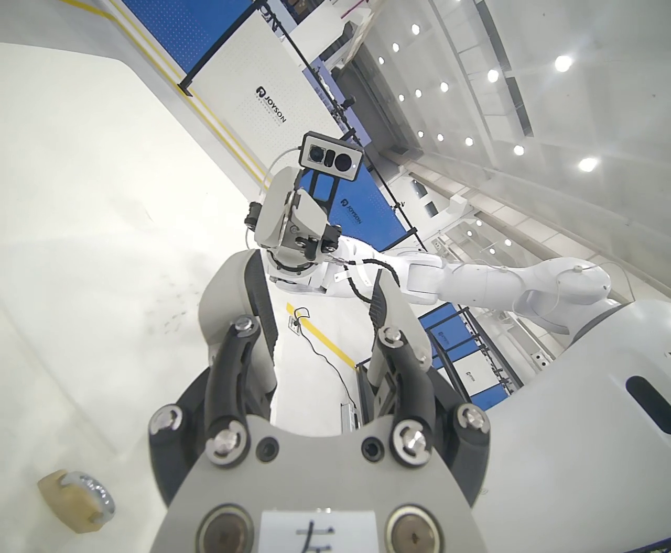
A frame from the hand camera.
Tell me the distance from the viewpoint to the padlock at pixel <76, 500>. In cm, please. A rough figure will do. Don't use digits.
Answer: Thirteen centimetres
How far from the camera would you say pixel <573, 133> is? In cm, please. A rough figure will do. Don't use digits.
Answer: Four hundred ninety-seven centimetres
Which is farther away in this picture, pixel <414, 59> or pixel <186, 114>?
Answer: Pixel <414, 59>
